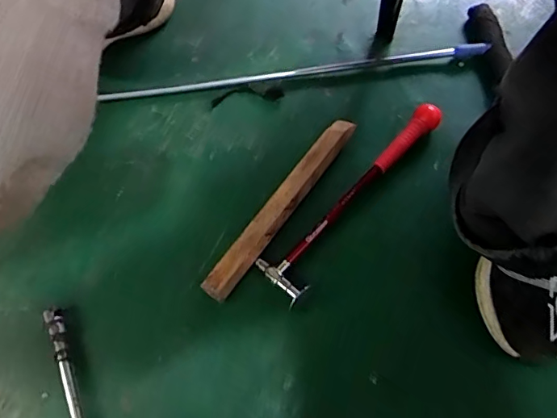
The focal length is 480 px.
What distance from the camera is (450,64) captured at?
26.67 inches

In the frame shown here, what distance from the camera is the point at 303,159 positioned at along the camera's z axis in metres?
0.601

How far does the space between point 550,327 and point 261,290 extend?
0.293m

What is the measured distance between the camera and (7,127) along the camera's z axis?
0.158m

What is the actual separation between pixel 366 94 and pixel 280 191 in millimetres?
204

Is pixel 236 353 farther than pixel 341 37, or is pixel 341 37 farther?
pixel 341 37

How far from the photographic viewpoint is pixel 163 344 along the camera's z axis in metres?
0.541

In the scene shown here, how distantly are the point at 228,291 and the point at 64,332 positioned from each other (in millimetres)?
186

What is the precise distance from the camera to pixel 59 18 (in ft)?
0.502

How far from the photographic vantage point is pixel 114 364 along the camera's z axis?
53.3cm

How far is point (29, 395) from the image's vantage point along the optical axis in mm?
523

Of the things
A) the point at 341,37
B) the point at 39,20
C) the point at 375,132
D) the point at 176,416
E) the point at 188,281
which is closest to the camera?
the point at 39,20

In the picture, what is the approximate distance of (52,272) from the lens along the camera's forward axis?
579 mm

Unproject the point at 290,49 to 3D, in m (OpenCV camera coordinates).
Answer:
(0.017, -0.230, 0.698)

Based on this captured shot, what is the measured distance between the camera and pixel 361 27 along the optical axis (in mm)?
703

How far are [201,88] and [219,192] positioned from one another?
6.58 inches

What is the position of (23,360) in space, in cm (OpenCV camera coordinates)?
(-28.5, 16.9, 54.0)

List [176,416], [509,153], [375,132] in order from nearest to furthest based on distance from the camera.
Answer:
1. [509,153]
2. [176,416]
3. [375,132]

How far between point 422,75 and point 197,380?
50.9 centimetres

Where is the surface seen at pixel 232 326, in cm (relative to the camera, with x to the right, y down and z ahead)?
(-5.2, 13.1, 53.7)

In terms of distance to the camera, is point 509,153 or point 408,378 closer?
point 509,153

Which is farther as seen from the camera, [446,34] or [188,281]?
[446,34]

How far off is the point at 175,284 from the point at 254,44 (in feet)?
1.202
